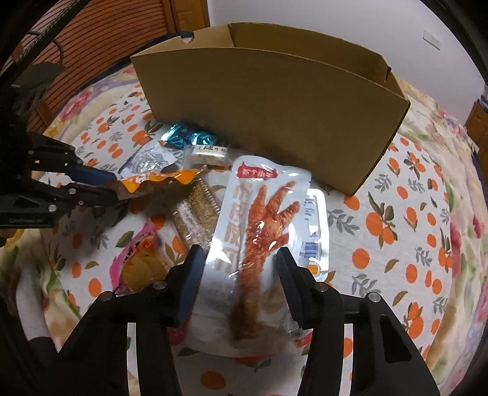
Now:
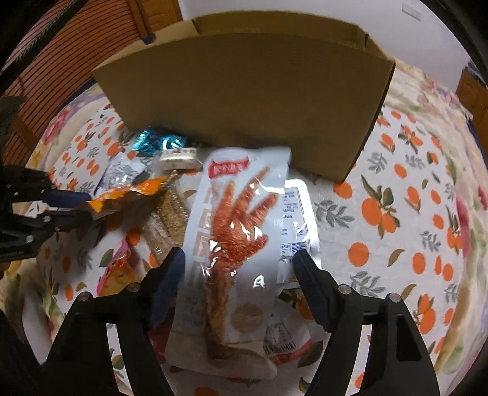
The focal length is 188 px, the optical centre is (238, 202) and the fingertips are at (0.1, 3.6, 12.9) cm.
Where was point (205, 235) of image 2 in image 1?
[234, 226]
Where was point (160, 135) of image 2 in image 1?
[191, 130]
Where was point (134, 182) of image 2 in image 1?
[162, 171]
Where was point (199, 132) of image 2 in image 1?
[228, 134]
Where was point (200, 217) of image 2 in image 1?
[230, 210]
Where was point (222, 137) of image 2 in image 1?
[250, 142]
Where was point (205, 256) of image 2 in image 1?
[235, 243]
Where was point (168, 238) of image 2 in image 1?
[198, 224]
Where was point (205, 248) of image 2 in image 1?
[234, 236]
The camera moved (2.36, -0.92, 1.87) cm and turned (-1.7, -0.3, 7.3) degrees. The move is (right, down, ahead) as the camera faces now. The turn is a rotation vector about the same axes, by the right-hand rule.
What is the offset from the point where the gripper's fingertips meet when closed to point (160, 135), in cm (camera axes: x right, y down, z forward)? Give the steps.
In image 1: (191, 130)
Lens distortion: too large to triangulate
Estimated depth ≈ 20.3 cm
Right of the camera ≈ -9.5 cm
Down from the camera ≈ -8.1 cm
Offset = (right, down, depth) − fingertips = (-9.5, -8.1, 20.3) − (0.1, 3.6, 12.9) = (-9.6, -11.7, 7.4) cm
Would the fingertips close on that exact spot? no
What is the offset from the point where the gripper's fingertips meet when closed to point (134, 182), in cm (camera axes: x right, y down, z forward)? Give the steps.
In image 1: (162, 171)
Lens distortion: too large to triangulate
Estimated depth ≈ 17.9 cm
Right of the camera ≈ -11.3 cm
Down from the camera ≈ -2.1 cm
Offset = (right, down, depth) − fingertips = (-11.3, -2.1, 17.9) − (0.1, 3.6, 12.9) = (-11.4, -5.7, 5.0) cm
Would the fingertips close on that exact spot? no
